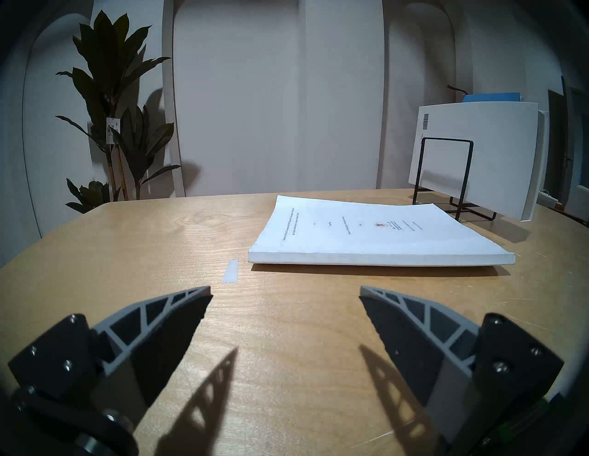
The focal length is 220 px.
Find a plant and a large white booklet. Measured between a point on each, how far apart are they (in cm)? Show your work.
Plant: pixel (93, 195), depth ~ 93.1 cm
Large white booklet: pixel (305, 232), depth ~ 29.6 cm
Difference in the image plane ~ 96.3 cm
Depth difference = 93.1 - 29.6 = 63.5 cm
Straight-line distance = sqrt(difference in the image plane**2 + depth difference**2) = sqrt(96.3**2 + 63.5**2) = 115.4 cm
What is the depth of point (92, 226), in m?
0.36
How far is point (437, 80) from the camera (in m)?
1.48
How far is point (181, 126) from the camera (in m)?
1.35
